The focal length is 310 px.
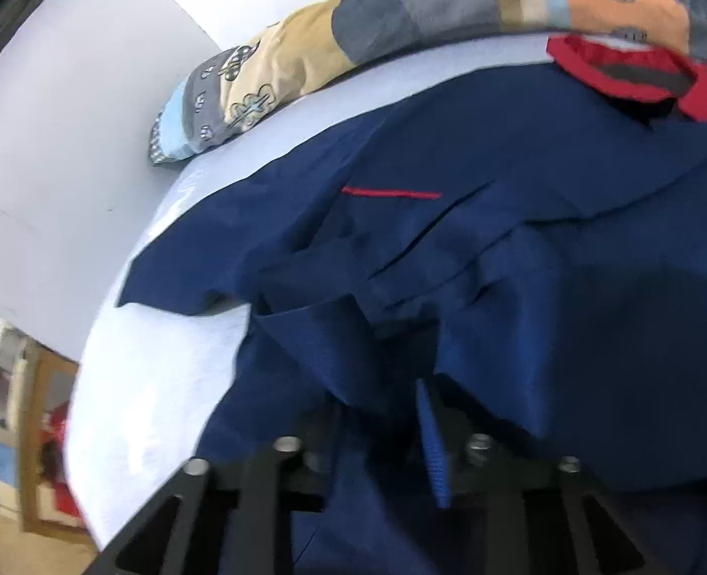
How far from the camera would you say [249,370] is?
143 millimetres

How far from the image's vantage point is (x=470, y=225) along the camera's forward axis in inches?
5.05

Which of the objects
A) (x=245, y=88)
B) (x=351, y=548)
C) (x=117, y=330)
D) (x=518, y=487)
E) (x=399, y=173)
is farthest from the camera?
(x=245, y=88)

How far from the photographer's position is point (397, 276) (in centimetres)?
13.1

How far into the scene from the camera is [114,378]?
1.021 feet

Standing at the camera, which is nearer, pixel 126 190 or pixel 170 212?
pixel 170 212

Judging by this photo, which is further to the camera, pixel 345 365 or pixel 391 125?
pixel 391 125

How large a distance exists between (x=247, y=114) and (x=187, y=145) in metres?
0.21

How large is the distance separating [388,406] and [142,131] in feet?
3.01

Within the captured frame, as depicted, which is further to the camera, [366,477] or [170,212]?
[170,212]

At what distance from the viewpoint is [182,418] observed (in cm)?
19.0

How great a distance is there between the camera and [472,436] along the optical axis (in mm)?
71

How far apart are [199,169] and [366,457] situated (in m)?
0.60

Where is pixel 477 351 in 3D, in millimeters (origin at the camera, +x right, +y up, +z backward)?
(46, -23, -106)

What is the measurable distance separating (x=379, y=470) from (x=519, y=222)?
11.2 cm

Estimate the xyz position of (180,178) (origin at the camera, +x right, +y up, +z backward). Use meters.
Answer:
(-0.400, 0.254, -0.601)

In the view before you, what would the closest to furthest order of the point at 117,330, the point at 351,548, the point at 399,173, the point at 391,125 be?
the point at 351,548
the point at 399,173
the point at 391,125
the point at 117,330

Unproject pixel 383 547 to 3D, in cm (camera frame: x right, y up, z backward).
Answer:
(0.8, -8.7, -7.7)

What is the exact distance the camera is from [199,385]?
194 mm

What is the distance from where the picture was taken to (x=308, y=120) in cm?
34.0

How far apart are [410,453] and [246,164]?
1.259 ft

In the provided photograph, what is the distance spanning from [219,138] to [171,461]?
0.59 meters

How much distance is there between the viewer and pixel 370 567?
0.245ft
